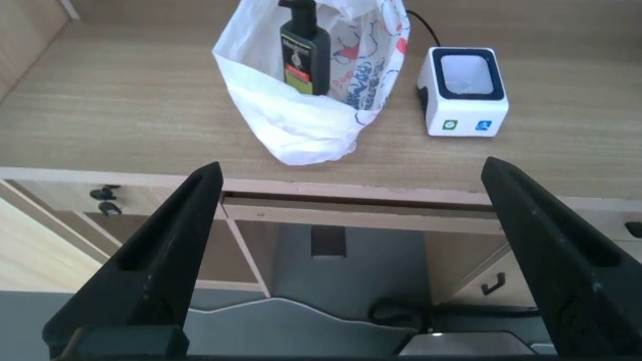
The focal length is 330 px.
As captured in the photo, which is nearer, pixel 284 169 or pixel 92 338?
pixel 92 338

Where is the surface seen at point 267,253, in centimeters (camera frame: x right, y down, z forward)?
(-15.0, 20.7, 94.3)

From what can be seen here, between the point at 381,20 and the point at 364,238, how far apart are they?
766mm

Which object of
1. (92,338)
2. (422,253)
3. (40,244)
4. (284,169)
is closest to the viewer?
(92,338)

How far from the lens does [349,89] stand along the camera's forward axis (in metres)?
0.491

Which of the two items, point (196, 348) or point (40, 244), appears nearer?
point (40, 244)

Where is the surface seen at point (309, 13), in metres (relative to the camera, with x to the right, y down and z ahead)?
(-0.013, -0.199, 0.399)

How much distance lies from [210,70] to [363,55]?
0.797ft

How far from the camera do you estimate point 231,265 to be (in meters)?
0.964

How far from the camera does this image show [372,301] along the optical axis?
101.8cm

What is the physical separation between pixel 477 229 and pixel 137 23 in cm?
68.7

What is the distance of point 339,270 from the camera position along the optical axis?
3.507 ft

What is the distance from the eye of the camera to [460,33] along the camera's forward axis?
60.4 centimetres

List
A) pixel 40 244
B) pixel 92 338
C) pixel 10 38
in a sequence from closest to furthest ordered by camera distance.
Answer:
1. pixel 92 338
2. pixel 10 38
3. pixel 40 244

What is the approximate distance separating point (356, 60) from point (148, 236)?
19.37 inches

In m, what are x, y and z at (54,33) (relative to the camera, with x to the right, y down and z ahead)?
(-0.455, -0.252, 0.567)

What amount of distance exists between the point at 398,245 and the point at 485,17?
0.718 meters

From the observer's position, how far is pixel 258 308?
3.289ft

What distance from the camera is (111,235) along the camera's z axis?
0.672m

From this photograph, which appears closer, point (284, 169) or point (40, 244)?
point (284, 169)

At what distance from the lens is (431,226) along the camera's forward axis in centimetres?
53.1

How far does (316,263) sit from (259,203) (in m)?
0.625

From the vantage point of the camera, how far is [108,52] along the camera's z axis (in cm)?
54.7
